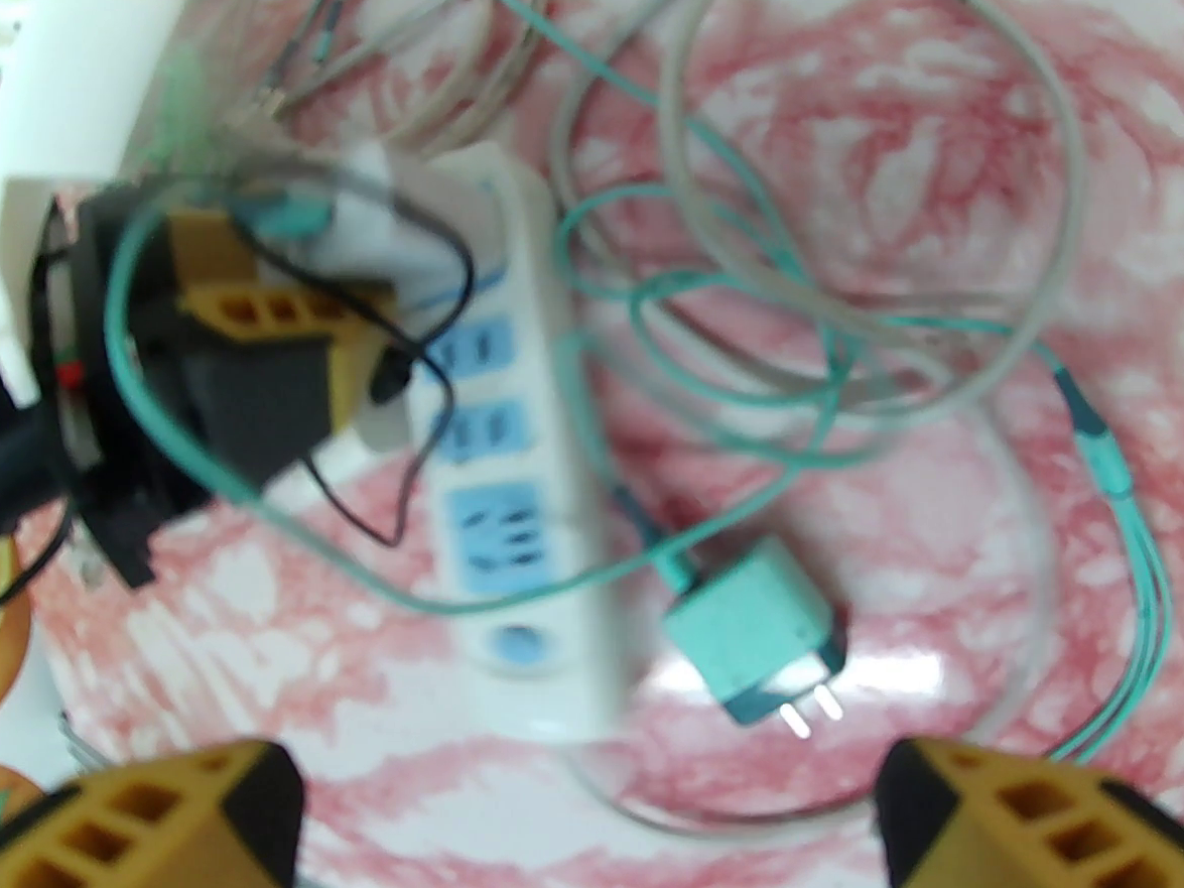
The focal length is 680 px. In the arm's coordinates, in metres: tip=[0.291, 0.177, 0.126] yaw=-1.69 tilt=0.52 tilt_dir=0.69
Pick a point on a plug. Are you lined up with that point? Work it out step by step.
Plug: pixel (757, 625)
Where the gripper would land: (736, 598)
Gap right in the image ≈ 0.007 m
Gap up in the image ≈ -0.007 m
Image right, in the arm's axes = (cos(yaw), sin(yaw)) = (cos(-1.69), sin(-1.69)) = (-0.119, -0.993)
Image up, in the arm's axes = (-sin(yaw), cos(yaw)) = (0.993, -0.119)
Move = gap right × image right + gap up × image up = 0.007 × (-0.119, -0.993) + (-0.007) × (0.993, -0.119) = (-0.008, -0.006) m
New position = tip + move = (0.291, 0.177) + (-0.008, -0.006) = (0.283, 0.171) m
Length of the move = √((-0.008)² + (-0.006)²) = 0.010 m
Lined up (within 0.02 m)? 0.010 < 0.02, so yes
